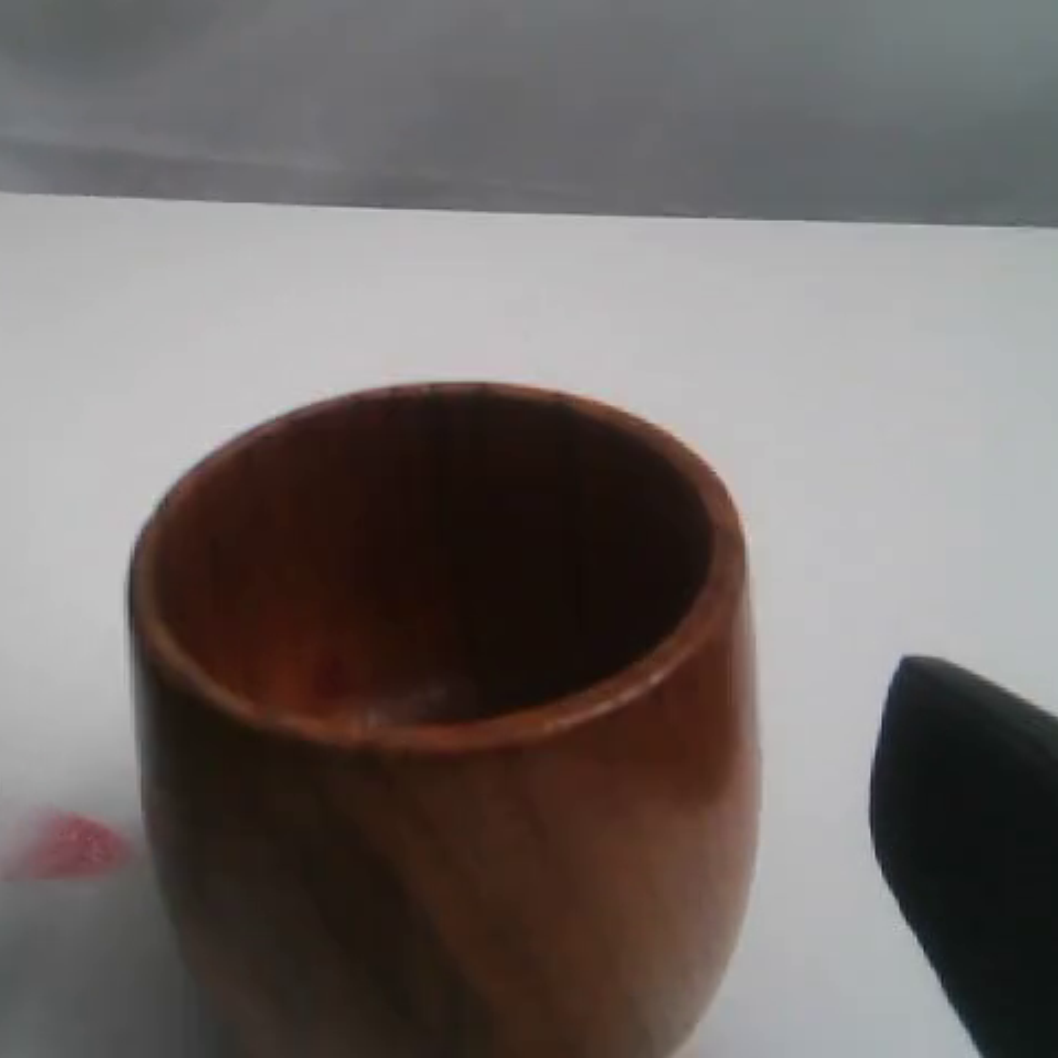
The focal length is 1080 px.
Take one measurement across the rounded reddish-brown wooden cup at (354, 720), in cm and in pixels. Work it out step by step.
Physical size ≈ 6.4 cm
Opposite edges: (137, 720), (757, 720)
Apparent size = 757 - 137 = 620 px
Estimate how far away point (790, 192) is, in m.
0.497
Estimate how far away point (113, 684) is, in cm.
21.6
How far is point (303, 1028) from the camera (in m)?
0.110
